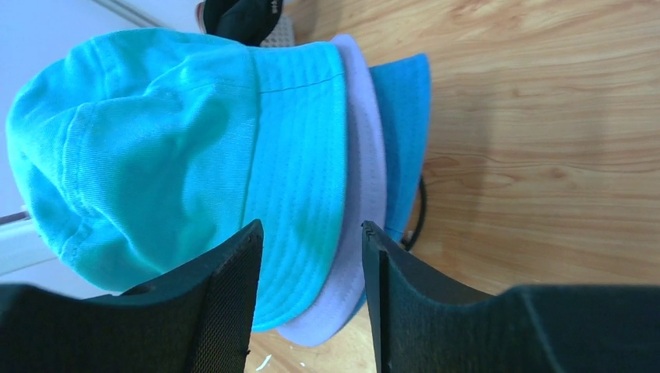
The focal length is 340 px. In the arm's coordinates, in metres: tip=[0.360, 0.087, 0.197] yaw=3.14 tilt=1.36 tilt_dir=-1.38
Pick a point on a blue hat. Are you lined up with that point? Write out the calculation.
Blue hat: at (177, 128)
Spot straight below the gripper: (342, 237)
Error right in the picture ≈ -0.041 m
Error up in the picture ≈ 0.045 m
Picture right, in the arm's axes = (cos(yaw), sin(yaw)) = (cos(3.14), sin(3.14)) = (-1.000, 0.002)
Picture up, in the arm's axes = (-sin(yaw), cos(yaw)) = (-0.002, -1.000)
Move = error right · picture right + error up · picture up = -0.041 · (-1.000, 0.002) + 0.045 · (-0.002, -1.000) = (0.041, -0.045) m
Target = tip + move = (0.360, 0.087) + (0.041, -0.045) = (0.401, 0.042) m
Distance to move = √(0.041² + (-0.045)²) = 0.061 m
Lined up (within 0.02 m)? 0.061 ≥ 0.02, so no
